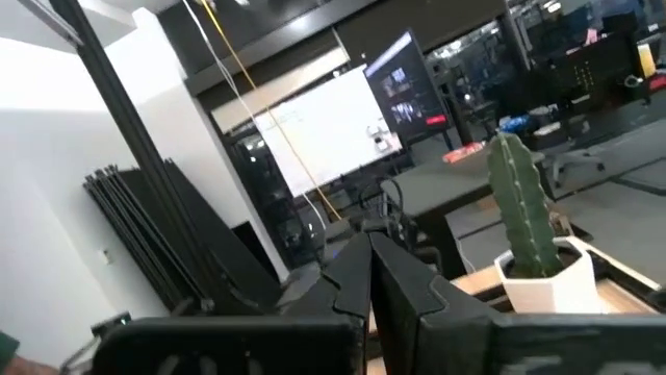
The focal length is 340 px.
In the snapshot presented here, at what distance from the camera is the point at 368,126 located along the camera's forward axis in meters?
3.235

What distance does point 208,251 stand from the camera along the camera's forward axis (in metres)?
0.715

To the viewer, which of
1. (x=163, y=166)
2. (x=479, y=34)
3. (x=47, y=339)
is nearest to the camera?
(x=163, y=166)

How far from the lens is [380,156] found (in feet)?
10.785

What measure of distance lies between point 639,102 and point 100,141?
4102mm

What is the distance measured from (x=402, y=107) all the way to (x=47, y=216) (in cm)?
279.5

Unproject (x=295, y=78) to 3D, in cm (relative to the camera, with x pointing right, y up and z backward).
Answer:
(-46.3, 113.3, -351.1)

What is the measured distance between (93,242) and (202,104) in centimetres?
174.7

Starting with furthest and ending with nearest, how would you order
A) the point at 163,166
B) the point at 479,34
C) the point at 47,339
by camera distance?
1. the point at 479,34
2. the point at 47,339
3. the point at 163,166

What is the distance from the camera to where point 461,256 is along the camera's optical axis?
1.098 meters

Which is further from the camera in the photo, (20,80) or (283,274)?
(283,274)

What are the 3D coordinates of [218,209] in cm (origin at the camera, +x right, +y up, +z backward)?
(-131.8, -24.8, -364.8)

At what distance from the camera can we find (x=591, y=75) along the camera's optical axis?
1.956m

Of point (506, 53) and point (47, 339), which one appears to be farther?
point (506, 53)

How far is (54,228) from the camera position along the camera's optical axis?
2525 mm

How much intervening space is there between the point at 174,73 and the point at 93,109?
0.838 meters

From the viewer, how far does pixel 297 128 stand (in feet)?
10.851

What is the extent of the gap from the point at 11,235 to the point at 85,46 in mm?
2736

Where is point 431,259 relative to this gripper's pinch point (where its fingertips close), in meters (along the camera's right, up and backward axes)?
(0.143, -0.103, -0.453)

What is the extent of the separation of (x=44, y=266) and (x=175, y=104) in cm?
185.4

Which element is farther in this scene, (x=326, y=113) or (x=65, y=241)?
(x=326, y=113)

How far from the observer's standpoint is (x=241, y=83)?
356.3cm

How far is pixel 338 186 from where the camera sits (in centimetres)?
340.9

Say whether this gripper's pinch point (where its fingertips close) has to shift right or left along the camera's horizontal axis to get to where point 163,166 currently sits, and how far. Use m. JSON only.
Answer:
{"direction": "left", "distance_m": 0.373}

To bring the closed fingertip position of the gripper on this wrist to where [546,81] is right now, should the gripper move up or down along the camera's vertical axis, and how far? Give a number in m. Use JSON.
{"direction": "up", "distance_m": 0.697}

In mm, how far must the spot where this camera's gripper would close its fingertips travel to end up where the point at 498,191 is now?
504

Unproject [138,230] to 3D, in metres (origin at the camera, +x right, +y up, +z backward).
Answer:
(-1.648, -0.358, -2.742)
